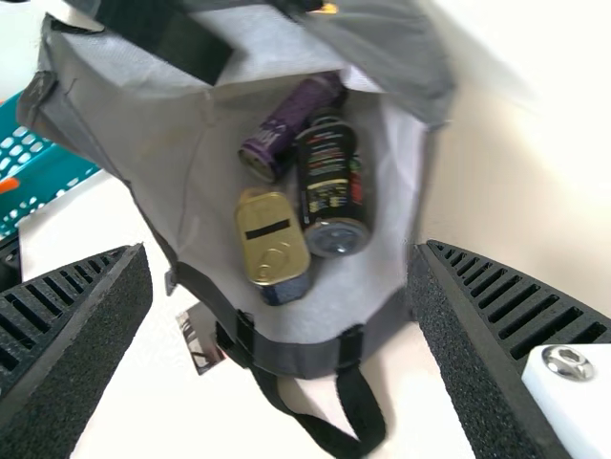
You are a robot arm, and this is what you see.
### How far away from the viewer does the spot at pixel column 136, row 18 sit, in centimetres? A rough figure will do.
16 centimetres

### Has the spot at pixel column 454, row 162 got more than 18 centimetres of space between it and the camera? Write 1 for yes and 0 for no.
1

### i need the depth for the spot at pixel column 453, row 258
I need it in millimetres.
100 millimetres

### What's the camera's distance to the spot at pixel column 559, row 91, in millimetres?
365 millimetres

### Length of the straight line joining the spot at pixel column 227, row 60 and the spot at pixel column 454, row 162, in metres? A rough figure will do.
0.28 metres

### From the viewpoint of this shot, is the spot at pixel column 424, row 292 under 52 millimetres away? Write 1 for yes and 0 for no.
0

